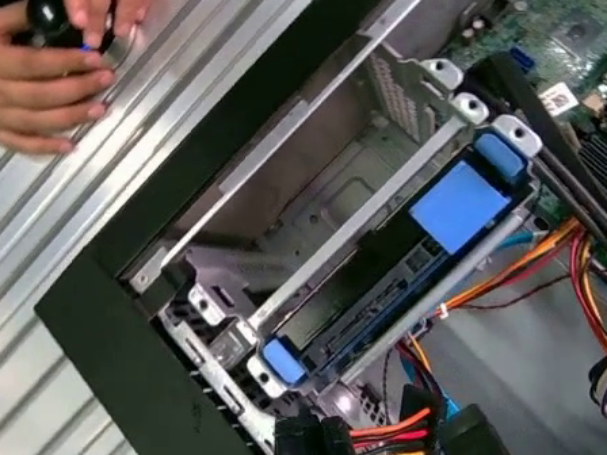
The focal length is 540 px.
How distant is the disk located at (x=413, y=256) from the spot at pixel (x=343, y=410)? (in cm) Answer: 10.8 cm
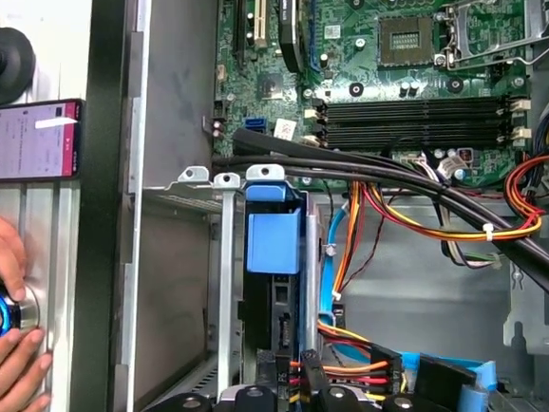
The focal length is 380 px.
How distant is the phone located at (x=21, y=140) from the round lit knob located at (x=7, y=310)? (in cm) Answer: 16.7 cm
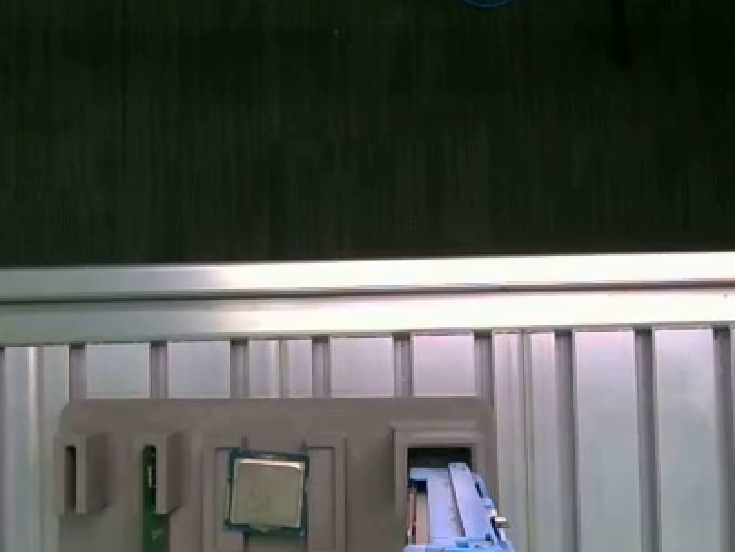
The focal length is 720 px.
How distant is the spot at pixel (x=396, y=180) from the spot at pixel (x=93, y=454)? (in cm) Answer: 90.7 cm
